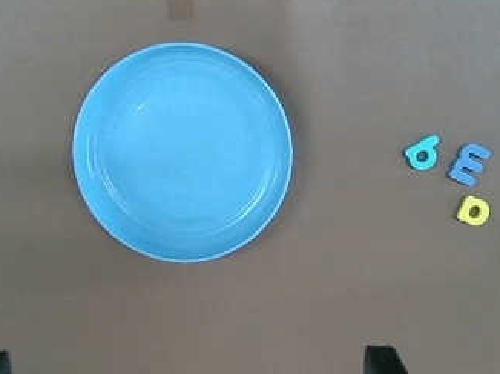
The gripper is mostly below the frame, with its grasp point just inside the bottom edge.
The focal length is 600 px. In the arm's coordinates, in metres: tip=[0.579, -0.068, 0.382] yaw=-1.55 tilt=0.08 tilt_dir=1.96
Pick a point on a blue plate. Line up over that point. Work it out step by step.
Blue plate: pixel (183, 154)
Where the gripper would land: (250, 153)
Error right in the picture: about -0.062 m
Error up in the picture: about 0.000 m
Picture right, in the arm's axes = (cos(yaw), sin(yaw)) = (cos(-1.55), sin(-1.55)) = (0.021, -1.000)
Picture up, in the arm's axes = (-sin(yaw), cos(yaw)) = (1.000, 0.021)
Move = error right * picture right + error up * picture up = -0.062 * (0.021, -1.000) + 0.000 * (1.000, 0.021) = (-0.001, 0.062) m
Target = tip + move = (0.579, -0.068) + (-0.001, 0.062) = (0.578, -0.006) m
Length of the move = sqrt((-0.001)^2 + 0.062^2) = 0.062 m
Lined up to begin with (within 0.02 m)? 0.062 >= 0.02, so no
